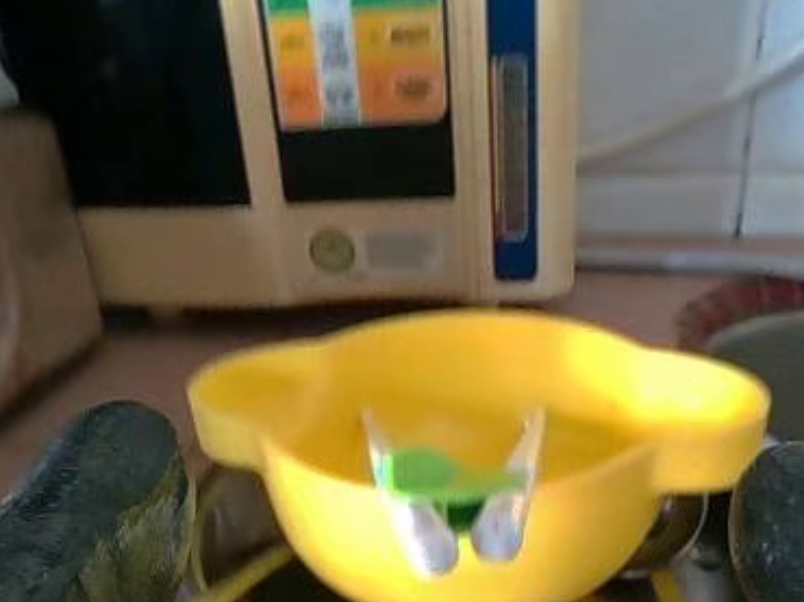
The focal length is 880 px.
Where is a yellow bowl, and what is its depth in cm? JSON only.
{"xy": [666, 448], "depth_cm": 20.0}
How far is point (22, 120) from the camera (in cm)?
33.4
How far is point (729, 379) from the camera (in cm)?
22.6
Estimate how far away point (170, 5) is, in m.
0.34
